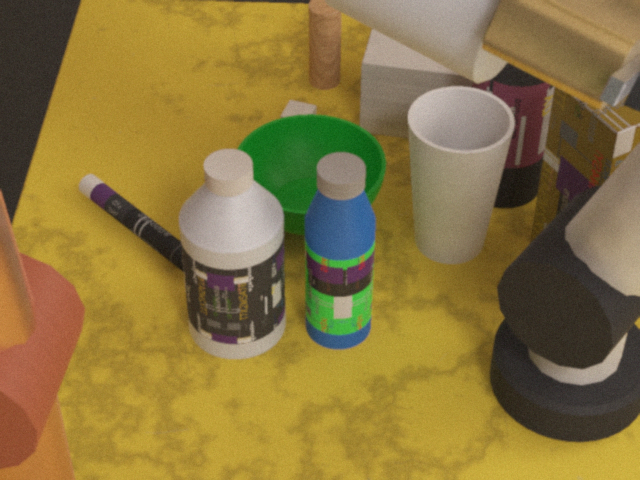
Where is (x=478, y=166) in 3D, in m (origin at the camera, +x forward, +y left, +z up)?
(0.885, -0.106, 0.049)

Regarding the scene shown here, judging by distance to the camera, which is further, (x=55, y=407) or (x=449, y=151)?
(x=449, y=151)

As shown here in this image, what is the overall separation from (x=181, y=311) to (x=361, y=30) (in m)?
0.36

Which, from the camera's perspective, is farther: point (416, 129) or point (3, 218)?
point (416, 129)

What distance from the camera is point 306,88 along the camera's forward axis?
3.639 ft

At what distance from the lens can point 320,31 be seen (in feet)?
3.50

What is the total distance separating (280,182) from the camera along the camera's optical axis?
101.3 centimetres

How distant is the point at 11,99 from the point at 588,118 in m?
1.63

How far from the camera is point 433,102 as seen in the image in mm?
924

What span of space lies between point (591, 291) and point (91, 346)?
34.6 centimetres

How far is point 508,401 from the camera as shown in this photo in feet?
2.78

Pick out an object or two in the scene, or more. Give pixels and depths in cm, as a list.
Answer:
- marker [133, 219]: 97.1 cm

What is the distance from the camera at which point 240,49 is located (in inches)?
45.21

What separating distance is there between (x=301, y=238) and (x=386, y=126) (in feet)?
0.45

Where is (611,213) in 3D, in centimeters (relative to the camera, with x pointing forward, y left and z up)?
(73.2, -16.1, 1.5)

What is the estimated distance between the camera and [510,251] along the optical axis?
0.97 metres

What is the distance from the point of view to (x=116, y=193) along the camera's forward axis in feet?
3.25

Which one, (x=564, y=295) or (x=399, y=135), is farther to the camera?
(x=399, y=135)
